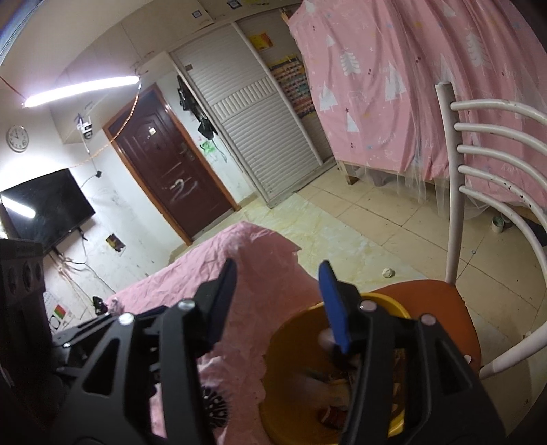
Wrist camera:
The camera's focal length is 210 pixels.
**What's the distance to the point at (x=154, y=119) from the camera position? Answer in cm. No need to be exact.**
About 211 cm

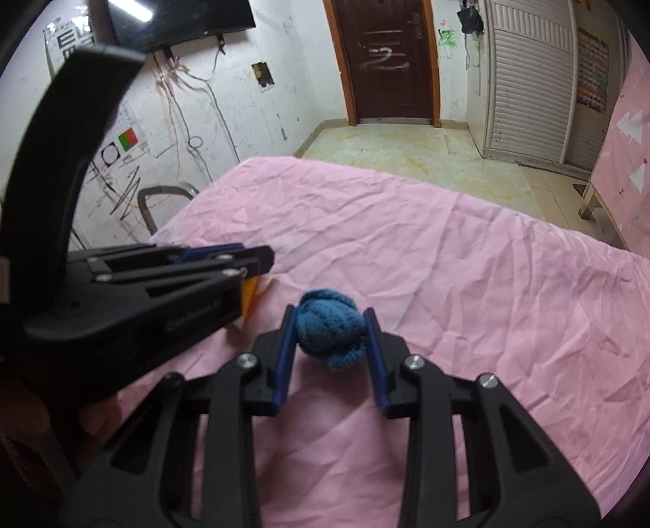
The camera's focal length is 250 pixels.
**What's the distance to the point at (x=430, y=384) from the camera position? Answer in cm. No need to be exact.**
About 6 cm

